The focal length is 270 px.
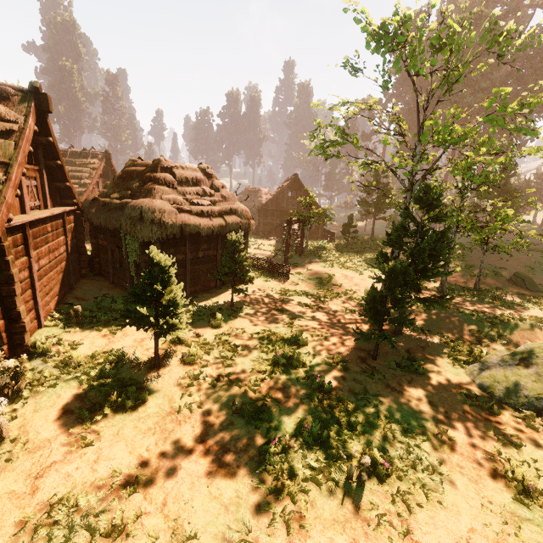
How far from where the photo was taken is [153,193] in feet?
38.8

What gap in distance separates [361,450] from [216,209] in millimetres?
11595

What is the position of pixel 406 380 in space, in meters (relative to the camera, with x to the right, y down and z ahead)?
(4.34, 3.50, 8.71)

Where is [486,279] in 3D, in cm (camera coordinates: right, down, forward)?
(1604, 60, 2025)

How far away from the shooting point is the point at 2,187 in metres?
7.38

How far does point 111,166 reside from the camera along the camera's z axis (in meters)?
27.5

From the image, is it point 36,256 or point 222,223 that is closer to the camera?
point 36,256

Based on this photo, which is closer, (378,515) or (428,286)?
(378,515)

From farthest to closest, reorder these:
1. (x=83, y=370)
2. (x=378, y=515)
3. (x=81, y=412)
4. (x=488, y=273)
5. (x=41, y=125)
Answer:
1. (x=488, y=273)
2. (x=41, y=125)
3. (x=83, y=370)
4. (x=81, y=412)
5. (x=378, y=515)

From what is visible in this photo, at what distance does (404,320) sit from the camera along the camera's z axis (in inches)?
351

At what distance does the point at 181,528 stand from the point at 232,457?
145 cm

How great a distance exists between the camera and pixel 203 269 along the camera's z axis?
47.3 feet

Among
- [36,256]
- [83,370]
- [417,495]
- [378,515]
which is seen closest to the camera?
[378,515]

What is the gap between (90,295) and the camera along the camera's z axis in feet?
42.9

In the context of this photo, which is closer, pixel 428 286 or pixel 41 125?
pixel 41 125

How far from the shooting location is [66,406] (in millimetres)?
6645

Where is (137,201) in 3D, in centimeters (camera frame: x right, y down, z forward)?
(-570, -297, 1151)

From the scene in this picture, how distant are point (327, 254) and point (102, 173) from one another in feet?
73.9

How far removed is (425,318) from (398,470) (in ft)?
30.5

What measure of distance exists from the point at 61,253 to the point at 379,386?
44.7 ft

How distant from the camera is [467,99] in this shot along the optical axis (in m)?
37.1

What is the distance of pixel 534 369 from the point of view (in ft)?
27.6

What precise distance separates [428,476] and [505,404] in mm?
4298
